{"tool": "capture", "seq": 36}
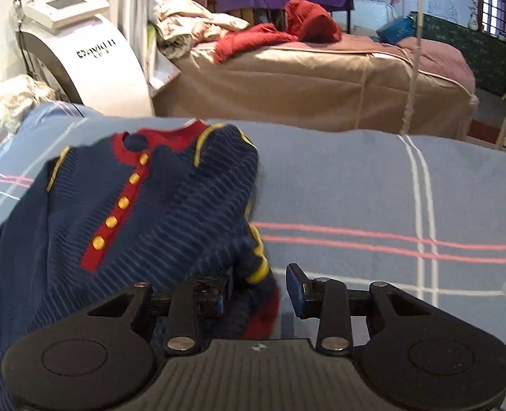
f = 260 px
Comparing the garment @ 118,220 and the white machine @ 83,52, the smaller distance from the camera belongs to the garment.
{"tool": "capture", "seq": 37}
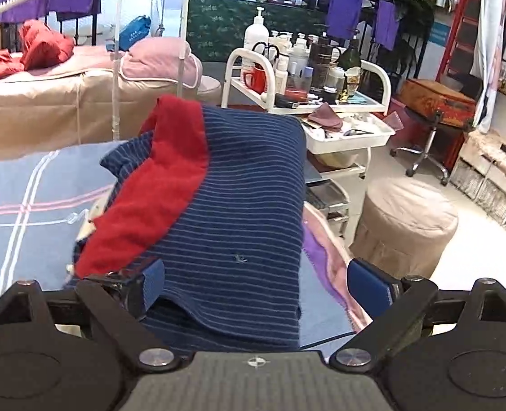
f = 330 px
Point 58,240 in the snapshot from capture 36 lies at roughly 224 mm from the camera.
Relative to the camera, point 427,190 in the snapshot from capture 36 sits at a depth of 242 mm.
